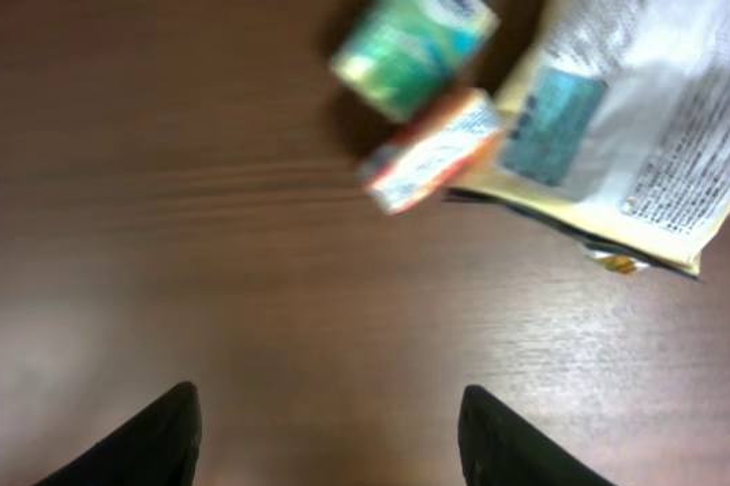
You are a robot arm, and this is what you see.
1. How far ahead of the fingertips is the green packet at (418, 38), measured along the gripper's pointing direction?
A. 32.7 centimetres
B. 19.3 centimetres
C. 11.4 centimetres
B
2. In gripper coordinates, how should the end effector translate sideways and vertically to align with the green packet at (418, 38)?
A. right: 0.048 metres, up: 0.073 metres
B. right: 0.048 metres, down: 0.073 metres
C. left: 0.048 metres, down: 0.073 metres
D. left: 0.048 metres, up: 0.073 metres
A
